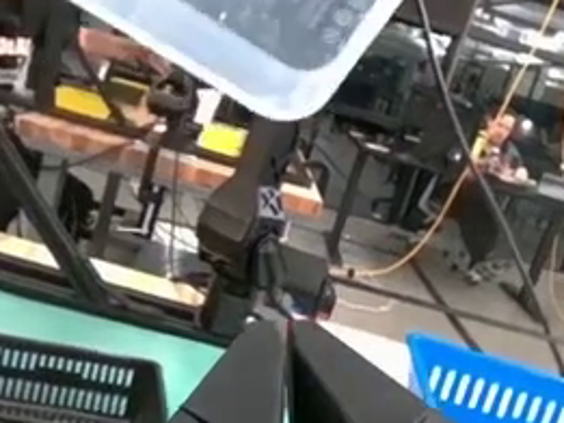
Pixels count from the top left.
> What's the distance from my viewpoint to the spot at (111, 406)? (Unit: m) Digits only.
0.549
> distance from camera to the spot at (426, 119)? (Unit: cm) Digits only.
429.0
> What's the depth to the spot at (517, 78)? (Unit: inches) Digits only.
164.6
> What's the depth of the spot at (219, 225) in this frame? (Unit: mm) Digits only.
713
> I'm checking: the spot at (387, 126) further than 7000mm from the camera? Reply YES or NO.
NO
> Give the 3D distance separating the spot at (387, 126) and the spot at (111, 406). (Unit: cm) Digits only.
389.8
